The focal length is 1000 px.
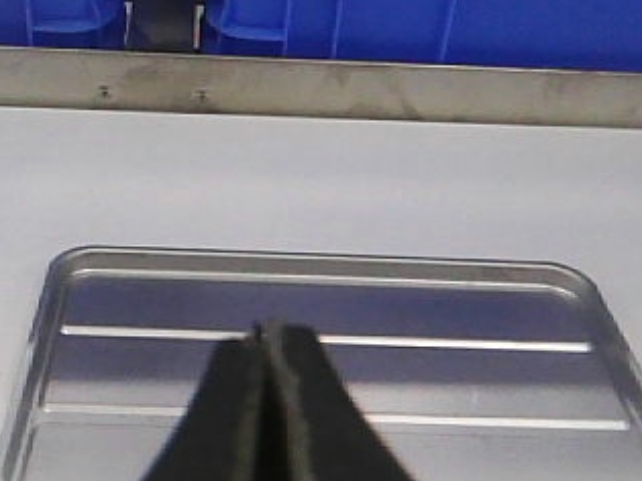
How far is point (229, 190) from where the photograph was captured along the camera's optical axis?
1.674 feet

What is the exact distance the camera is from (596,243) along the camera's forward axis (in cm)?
50.2

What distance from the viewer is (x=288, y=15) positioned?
1.840 ft

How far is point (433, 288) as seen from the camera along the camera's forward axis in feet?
1.49

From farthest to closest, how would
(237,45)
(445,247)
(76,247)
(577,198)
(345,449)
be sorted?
(237,45) → (577,198) → (445,247) → (76,247) → (345,449)

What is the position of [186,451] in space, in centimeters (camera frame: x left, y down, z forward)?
(1.2, 1.8, 8.8)

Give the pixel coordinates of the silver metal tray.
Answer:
(357,384)

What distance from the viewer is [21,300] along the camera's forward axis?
0.42m

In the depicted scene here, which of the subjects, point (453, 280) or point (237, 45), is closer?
point (453, 280)

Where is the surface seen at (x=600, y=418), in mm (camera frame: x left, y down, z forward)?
(-103, 65, 394)

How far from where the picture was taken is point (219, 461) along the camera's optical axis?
0.09 meters

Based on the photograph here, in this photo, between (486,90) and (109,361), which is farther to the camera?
(486,90)

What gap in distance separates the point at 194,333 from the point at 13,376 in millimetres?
72

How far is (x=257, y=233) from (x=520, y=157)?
171mm

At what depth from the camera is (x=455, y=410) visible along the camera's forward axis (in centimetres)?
38.9

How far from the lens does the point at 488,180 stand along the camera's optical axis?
542 millimetres

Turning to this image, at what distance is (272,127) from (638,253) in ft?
0.68

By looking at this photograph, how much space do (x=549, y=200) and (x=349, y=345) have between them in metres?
0.17
